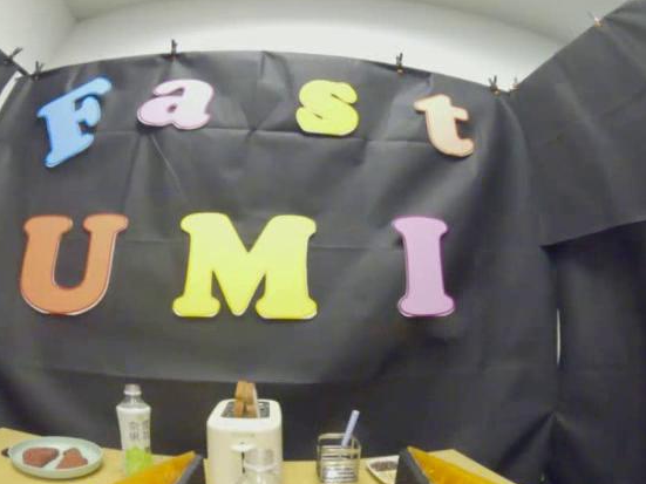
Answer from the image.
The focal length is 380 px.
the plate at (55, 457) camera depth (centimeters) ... 47.1
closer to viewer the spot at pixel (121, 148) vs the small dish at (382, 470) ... small dish at (382, 470)
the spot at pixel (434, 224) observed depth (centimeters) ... 102.6
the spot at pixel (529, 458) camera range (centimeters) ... 83.1
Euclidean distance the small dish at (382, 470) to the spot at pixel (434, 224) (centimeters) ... 73.2
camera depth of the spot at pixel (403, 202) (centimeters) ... 104.1
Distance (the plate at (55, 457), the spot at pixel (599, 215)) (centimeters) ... 148.6
